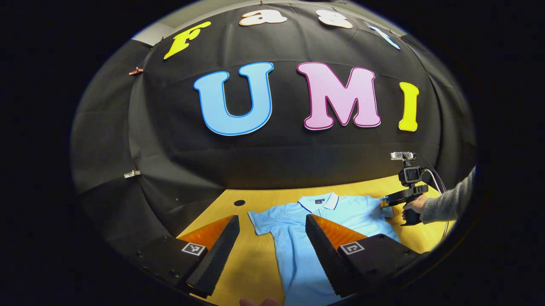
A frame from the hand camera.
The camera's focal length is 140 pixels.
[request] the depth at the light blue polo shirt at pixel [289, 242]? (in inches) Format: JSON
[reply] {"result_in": 12.4}
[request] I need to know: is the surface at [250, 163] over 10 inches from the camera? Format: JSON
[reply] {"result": true}
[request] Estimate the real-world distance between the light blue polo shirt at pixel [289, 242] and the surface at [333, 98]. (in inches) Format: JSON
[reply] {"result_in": 22.9}
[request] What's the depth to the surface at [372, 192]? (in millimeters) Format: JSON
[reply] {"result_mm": 479}
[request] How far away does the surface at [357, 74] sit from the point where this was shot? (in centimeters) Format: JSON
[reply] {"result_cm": 38.9}
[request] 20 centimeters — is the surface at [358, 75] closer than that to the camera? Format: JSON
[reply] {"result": false}
